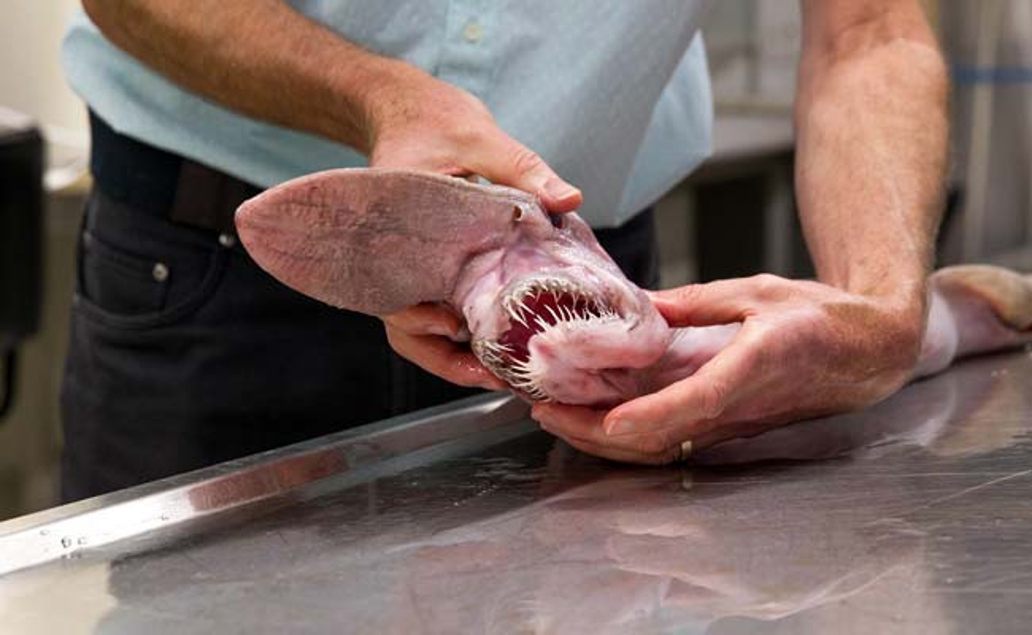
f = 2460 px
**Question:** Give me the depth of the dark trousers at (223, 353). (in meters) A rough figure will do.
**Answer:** 1.59 m.

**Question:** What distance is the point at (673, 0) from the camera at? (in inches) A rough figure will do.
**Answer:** 61 in.

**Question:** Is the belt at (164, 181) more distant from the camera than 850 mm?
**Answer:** Yes.

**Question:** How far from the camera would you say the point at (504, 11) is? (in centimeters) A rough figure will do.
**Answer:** 153 cm.

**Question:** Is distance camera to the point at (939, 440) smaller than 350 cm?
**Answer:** Yes.

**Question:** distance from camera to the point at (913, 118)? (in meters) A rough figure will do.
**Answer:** 1.59 m.

